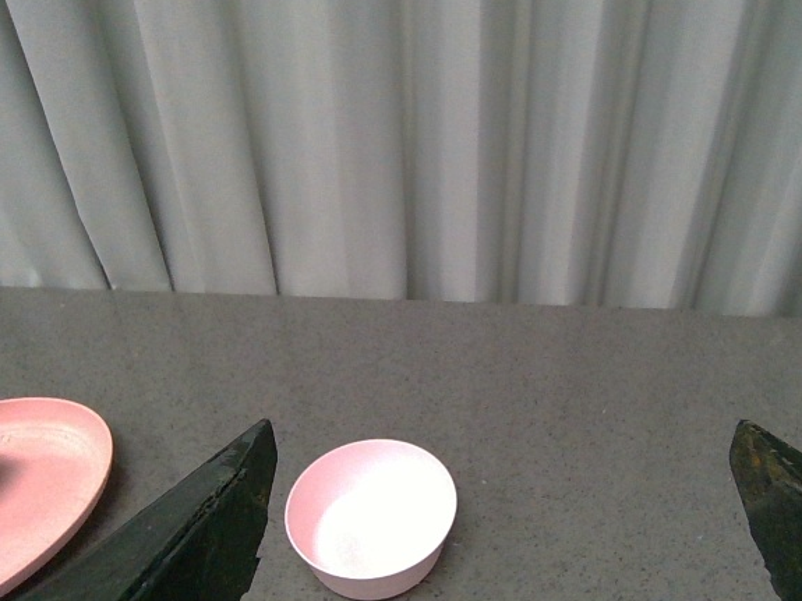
The breadth of the bowl at (370, 511) is about 12.2 cm.
